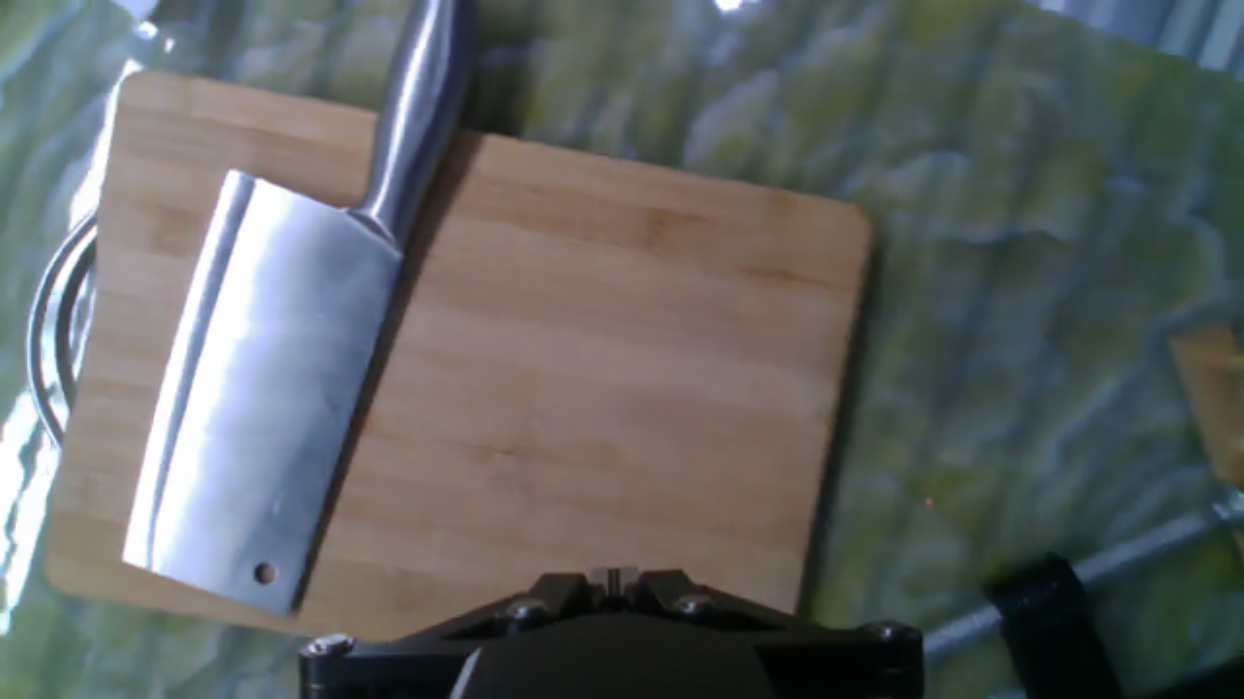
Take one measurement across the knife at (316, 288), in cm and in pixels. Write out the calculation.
True size ≈ 8.4 cm
Edges: (203, 251), (387, 312)
Apparent size = √((387 − 203)² + (312 − 251)²) = 194 px
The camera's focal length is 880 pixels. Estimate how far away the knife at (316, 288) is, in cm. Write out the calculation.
Distance = focal length × true size / apparent size = 880 × 8.4 / 194 = 38.1 cm
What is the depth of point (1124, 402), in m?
0.415
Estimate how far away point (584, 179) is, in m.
0.388
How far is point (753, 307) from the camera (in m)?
0.393
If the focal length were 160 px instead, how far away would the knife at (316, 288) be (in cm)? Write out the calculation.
Distance = focal length × true size / apparent size = 160 × 8.4 / 194 = 6.9 cm
